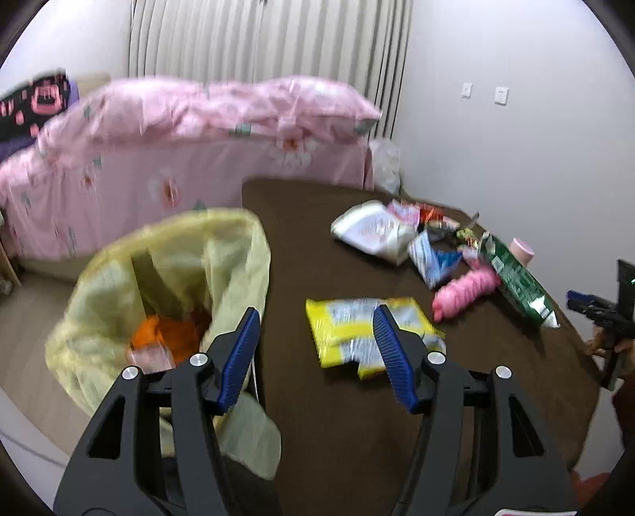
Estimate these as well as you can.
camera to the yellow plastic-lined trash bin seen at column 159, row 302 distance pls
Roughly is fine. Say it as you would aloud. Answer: ten inches
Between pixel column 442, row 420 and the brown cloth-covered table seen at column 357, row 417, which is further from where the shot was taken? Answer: the brown cloth-covered table seen at column 357, row 417
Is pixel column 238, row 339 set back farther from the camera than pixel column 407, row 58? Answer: no
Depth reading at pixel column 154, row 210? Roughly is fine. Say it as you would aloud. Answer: twenty-one inches
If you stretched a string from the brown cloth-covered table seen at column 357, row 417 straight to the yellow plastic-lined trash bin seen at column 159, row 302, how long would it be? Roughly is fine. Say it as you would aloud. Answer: ten inches
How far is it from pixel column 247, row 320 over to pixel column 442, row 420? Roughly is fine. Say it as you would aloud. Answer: three inches
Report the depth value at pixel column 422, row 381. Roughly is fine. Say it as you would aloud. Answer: three inches
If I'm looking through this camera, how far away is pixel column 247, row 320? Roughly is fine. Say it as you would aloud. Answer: four inches
